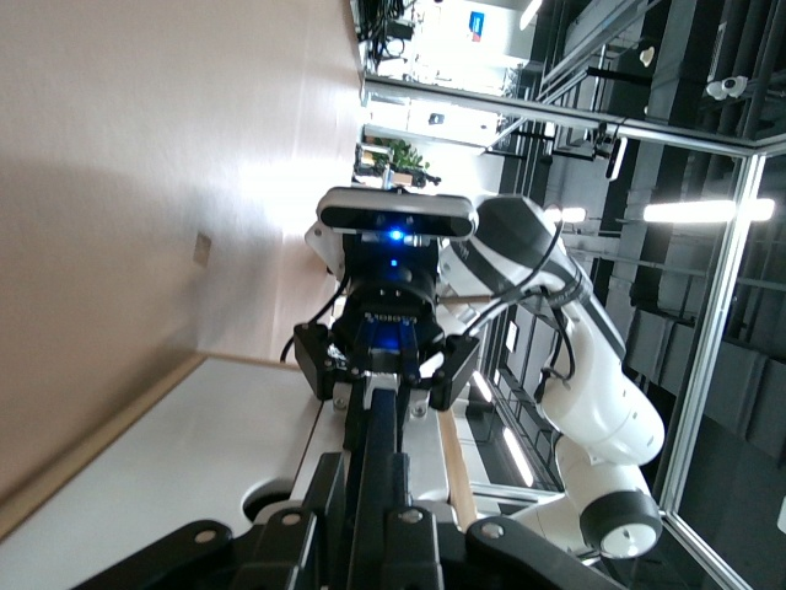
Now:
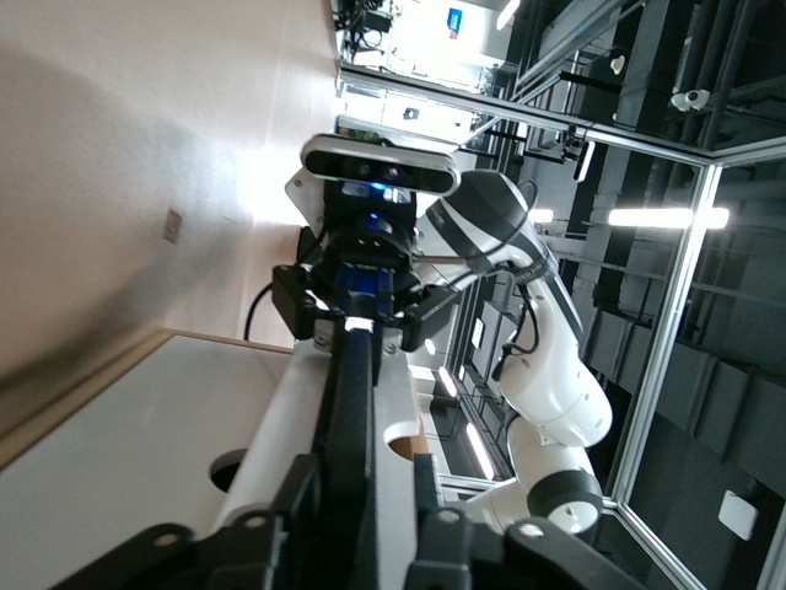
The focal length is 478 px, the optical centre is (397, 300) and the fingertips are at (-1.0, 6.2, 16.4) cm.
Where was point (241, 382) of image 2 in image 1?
[276, 409]
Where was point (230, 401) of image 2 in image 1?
[264, 428]
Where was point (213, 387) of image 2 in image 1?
[246, 413]
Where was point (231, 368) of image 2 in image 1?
[265, 393]
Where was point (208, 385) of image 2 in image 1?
[241, 411]
